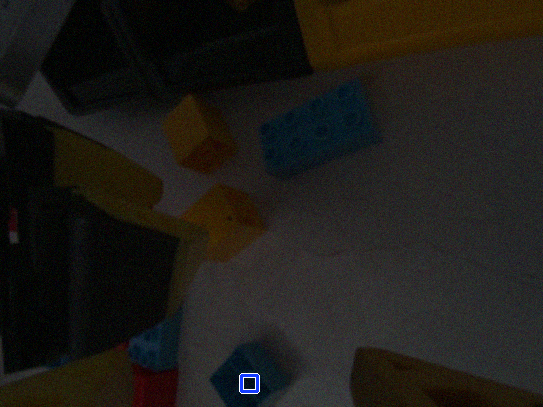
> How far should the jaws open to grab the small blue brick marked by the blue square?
38 mm.
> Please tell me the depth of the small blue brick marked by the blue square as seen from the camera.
217 mm.
